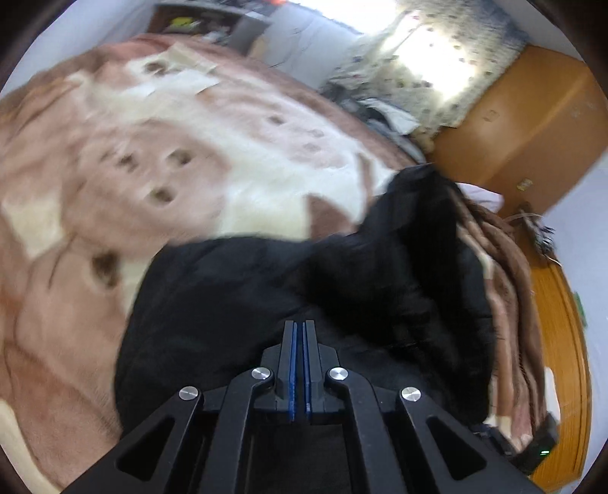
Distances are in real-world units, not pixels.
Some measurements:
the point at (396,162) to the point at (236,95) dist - 22.7 inches
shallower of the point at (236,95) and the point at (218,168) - the point at (218,168)
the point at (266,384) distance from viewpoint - 2.8 inches
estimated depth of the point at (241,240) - 8.6 inches
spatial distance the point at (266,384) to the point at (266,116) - 22.0 inches
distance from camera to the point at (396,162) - 28.8 inches
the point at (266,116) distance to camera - 18.3 inches
